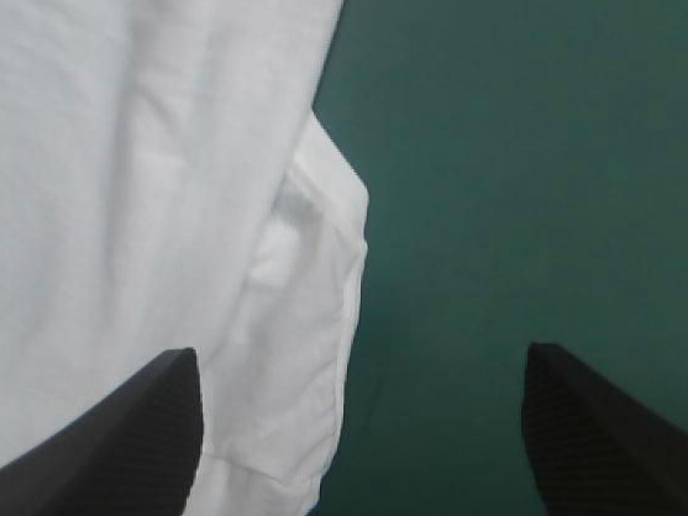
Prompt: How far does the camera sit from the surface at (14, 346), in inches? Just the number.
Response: 11.6

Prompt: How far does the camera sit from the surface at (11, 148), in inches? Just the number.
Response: 11.8

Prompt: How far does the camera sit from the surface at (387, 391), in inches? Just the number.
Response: 12.0

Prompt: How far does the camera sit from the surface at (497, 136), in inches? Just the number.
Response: 12.4

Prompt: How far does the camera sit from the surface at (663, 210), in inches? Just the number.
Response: 12.4

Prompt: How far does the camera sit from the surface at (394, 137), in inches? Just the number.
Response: 12.3

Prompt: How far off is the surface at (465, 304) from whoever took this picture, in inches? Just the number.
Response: 12.2

